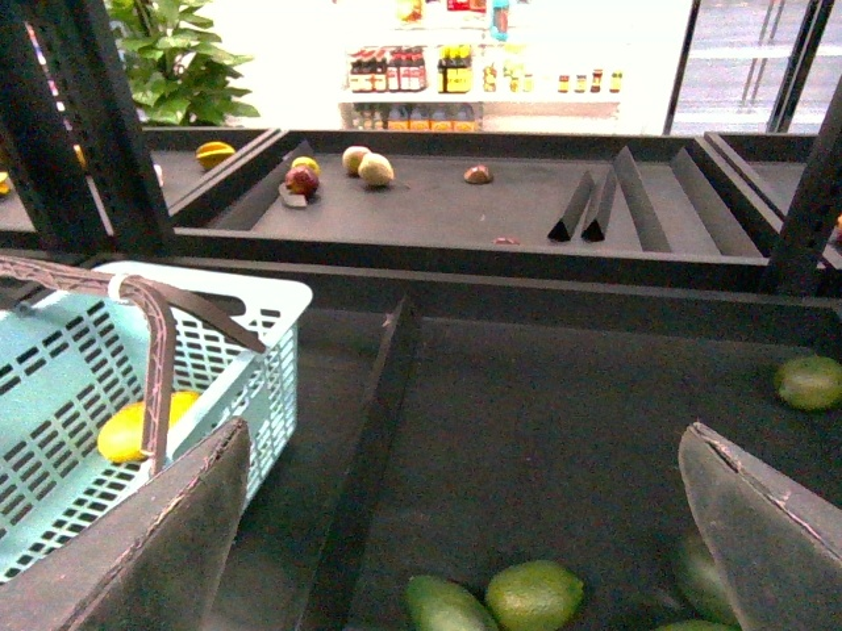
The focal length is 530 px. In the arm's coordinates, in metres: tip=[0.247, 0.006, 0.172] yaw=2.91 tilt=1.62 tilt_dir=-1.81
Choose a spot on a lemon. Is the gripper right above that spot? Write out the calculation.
Lemon: at (533, 597)
Going straight down, the gripper lands: below the image
Error right in the image ≈ 0.073 m
Error up in the image ≈ 0.197 m
Image right, in the arm's axes = (cos(yaw), sin(yaw)) = (cos(2.91), sin(2.91)) = (-0.973, 0.230)
Image up, in the arm's axes = (-sin(yaw), cos(yaw)) = (-0.230, -0.973)
Move = error right · image right + error up · image up = 0.073 · (-0.973, 0.230) + 0.197 · (-0.230, -0.973) = (-0.116, -0.175) m
Target = tip + move = (0.247, 0.006) + (-0.116, -0.175) = (0.131, -0.169) m
Length of the move = √((-0.116)² + (-0.175)²) = 0.210 m
Lined up (within 0.02 m)? 0.210 ≥ 0.02, so no
